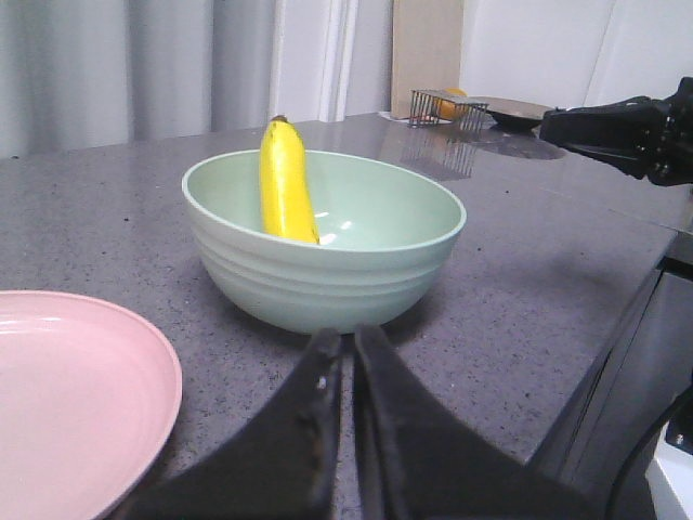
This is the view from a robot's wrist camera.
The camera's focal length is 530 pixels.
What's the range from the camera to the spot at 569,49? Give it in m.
1.168 m

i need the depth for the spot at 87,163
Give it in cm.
61.2 cm

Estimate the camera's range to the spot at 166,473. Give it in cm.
25.9 cm

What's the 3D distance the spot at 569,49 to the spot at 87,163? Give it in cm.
100.8 cm

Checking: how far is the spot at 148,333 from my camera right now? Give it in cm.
31.0 cm

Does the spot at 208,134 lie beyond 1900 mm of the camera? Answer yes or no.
No

